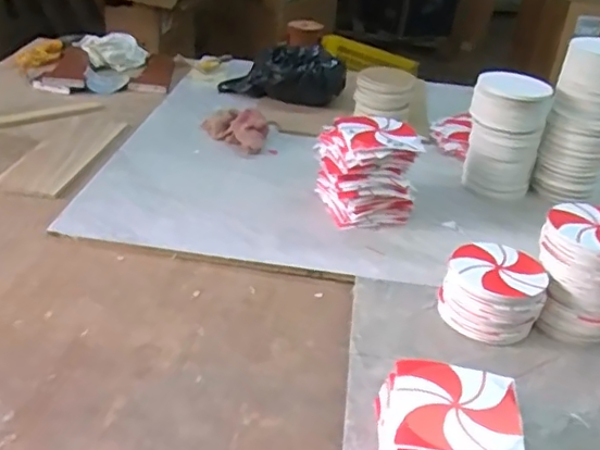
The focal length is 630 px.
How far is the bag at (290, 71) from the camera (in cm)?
123.7
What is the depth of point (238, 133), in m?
1.06
